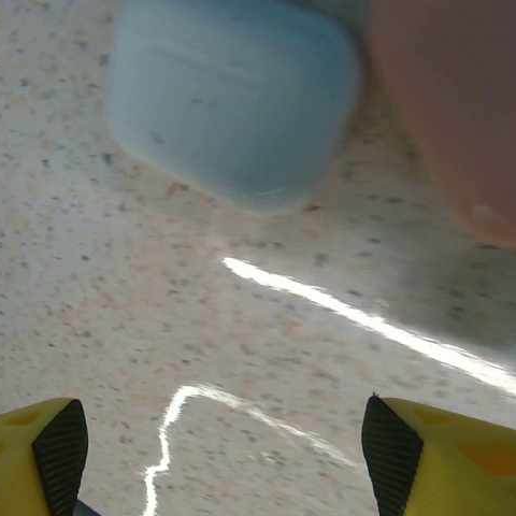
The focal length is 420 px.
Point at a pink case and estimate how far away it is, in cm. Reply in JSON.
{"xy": [475, 108], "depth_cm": 8.3}
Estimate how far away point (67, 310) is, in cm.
17.1
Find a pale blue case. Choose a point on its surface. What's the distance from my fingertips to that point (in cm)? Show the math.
Where the fingertips would meet: at (224, 418), depth ≈ 9.3 cm
Pale blue case: at (233, 97), depth ≈ 8.7 cm
Ahead = object depth − fingertip depth = 8.7 − 9.3 = -0.6 cm
Right of the fingertips ≈ 0.2 cm
Down from the fingertips ≈ -6.9 cm
Distance = √(ahead² + right² + down²) = √((-0.6)² + 0.2² + (-6.9)²) = 6.9 cm
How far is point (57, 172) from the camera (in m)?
0.145
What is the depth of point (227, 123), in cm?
9.0
